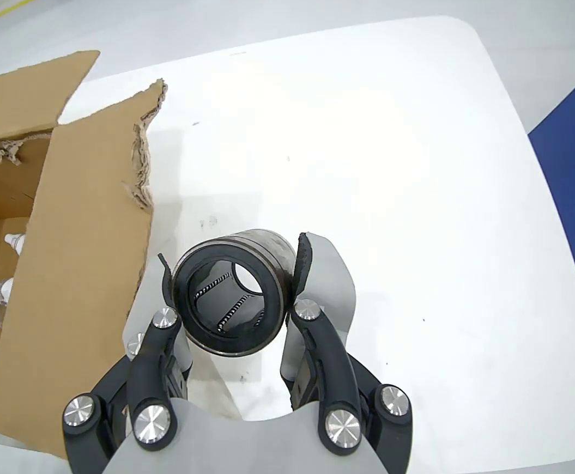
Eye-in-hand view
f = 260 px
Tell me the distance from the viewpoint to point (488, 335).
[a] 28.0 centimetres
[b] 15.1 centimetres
a
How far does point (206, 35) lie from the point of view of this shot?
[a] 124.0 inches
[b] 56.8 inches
b
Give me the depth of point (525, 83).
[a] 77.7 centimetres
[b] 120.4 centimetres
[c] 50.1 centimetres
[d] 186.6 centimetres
b
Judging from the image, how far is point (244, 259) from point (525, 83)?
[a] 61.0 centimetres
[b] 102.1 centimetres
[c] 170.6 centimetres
c
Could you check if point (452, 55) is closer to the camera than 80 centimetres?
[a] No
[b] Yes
b
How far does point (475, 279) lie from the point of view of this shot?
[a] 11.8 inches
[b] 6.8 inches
a
